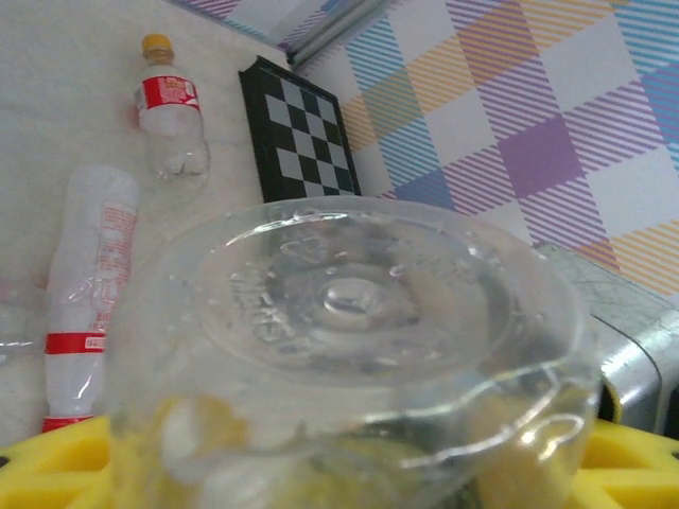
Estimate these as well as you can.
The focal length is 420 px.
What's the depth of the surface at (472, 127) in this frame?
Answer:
~615 millimetres
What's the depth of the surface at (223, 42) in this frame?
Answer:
~581 millimetres
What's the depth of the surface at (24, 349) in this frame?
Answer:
~299 millimetres
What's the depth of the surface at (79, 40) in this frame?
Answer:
~406 millimetres
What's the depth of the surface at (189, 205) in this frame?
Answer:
~452 millimetres
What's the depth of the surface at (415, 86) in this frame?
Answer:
~657 millimetres
